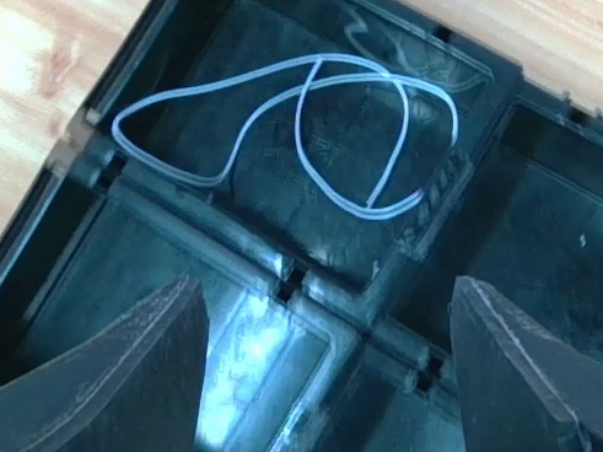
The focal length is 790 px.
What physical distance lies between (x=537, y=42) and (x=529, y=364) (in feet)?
1.06

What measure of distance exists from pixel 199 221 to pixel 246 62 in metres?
0.12

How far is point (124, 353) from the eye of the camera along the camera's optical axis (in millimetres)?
105

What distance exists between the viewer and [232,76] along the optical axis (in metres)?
0.40

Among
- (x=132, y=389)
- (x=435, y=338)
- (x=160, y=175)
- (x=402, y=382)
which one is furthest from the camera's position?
(x=435, y=338)

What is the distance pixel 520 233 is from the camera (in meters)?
0.38

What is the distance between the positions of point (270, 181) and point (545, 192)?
0.440 ft

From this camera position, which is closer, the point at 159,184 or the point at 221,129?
the point at 159,184

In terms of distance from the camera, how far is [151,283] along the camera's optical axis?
39.8 cm

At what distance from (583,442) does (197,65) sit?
0.36m

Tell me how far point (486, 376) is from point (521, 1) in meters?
0.32

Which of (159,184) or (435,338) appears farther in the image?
(435,338)

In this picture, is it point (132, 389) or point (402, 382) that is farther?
point (402, 382)

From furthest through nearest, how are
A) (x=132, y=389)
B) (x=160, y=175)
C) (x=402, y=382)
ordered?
1. (x=160, y=175)
2. (x=402, y=382)
3. (x=132, y=389)

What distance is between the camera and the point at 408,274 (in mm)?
305

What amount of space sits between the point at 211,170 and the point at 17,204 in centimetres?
10.6

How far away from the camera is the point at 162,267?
398 mm

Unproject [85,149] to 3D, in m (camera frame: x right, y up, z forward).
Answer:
(-0.090, 0.032, 0.332)

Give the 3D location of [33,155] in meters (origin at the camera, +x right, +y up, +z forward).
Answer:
(-0.140, 0.037, 0.420)

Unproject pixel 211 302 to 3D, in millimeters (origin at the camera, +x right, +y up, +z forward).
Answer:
(-44, -37, 392)

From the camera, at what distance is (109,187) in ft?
1.08

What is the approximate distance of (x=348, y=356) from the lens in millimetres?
301

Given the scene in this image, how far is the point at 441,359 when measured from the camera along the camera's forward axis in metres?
0.30
